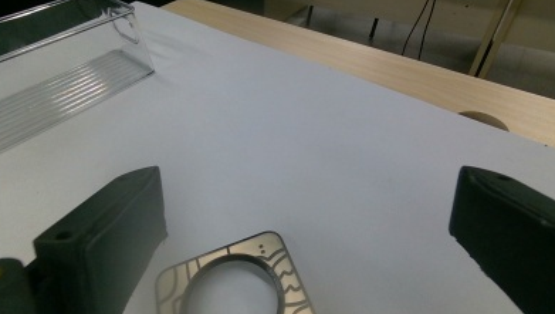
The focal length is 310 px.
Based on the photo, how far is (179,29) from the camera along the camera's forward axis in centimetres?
43.9

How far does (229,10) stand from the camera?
525mm

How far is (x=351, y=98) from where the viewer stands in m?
0.301

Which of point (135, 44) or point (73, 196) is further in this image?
point (135, 44)

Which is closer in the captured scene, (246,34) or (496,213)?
(496,213)

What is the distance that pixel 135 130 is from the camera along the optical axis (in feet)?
0.952

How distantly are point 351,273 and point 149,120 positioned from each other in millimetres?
229

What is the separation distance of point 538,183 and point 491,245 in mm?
194

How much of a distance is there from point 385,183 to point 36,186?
275 millimetres

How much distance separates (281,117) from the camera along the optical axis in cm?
28.9

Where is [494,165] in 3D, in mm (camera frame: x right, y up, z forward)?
(165, -6, 231)

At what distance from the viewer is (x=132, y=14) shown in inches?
12.15

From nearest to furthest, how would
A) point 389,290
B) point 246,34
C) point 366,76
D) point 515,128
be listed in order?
point 389,290, point 515,128, point 366,76, point 246,34

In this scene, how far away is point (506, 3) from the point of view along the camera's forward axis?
3.598ft

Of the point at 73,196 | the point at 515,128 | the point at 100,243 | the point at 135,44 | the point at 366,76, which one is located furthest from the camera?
the point at 366,76

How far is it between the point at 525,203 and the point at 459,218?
20 mm

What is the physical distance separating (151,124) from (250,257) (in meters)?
0.179

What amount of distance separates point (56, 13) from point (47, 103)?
11.7 cm

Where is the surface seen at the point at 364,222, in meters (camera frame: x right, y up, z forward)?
(0.058, -0.044, 0.205)

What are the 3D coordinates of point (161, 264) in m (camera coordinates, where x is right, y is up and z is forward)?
(-0.073, -0.068, 0.194)

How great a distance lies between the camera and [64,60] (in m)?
0.283

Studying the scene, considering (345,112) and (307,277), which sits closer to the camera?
(307,277)

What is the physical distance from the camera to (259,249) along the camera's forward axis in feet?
0.610
